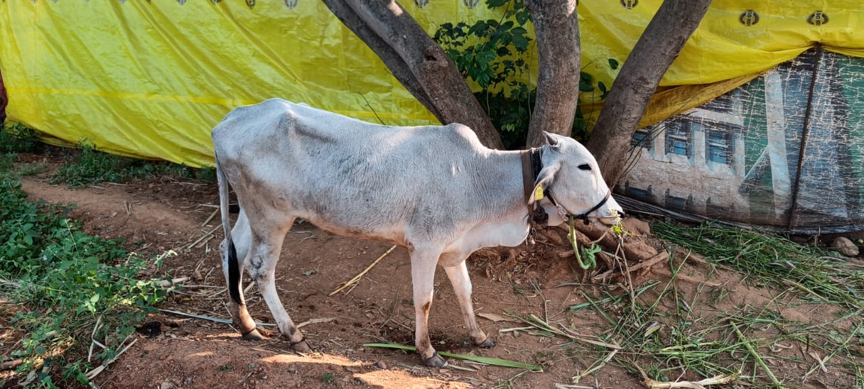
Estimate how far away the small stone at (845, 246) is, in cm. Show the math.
Opposite edges: (833, 239), (858, 254)
Actual span: about 22.7 cm
Span in pixels = sqrt((858 - 833)^2 + (254 - 239)^2) = 29 px
Focal length: about 680 px
Depth = focal length * actual span / span in pixels = 680 * 22.7 / 29 = 532.3 cm
